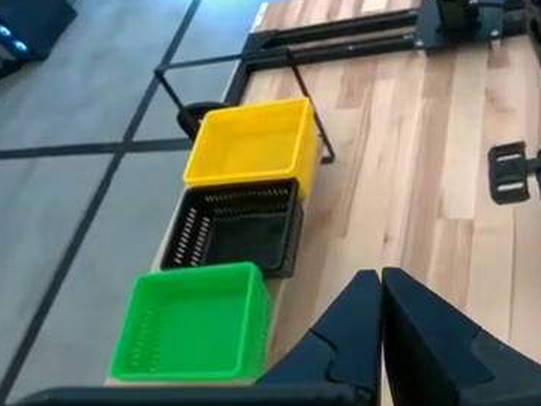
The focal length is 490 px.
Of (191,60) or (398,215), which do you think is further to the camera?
(191,60)

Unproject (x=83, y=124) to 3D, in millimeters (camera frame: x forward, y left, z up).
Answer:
(2735, 984, 420)

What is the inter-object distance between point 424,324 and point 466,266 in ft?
1.59

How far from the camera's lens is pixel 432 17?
2.340 feet

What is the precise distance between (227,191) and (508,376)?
21.88 inches

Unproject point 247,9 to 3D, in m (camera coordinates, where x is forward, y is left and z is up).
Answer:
(2.657, 0.118, 1.039)

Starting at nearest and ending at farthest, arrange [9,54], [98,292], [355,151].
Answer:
[355,151]
[98,292]
[9,54]

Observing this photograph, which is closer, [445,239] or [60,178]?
[445,239]

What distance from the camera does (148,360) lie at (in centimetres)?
55.4

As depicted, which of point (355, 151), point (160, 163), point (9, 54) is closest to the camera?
point (355, 151)

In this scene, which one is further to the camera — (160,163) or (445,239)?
(160,163)

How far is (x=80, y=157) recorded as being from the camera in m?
2.56

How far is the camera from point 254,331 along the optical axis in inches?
19.12

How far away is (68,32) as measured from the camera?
3.51 m

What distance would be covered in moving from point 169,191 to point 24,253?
75.4 cm

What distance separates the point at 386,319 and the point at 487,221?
499 millimetres

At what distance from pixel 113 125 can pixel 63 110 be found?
0.50m

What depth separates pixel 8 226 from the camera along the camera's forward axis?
2.49 meters

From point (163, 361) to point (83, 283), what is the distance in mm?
1613

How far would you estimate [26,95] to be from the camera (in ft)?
10.57

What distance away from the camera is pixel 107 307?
190.6 cm

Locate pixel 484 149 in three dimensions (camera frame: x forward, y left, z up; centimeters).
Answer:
(58.1, -26.8, 6.7)

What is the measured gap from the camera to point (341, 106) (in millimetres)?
736
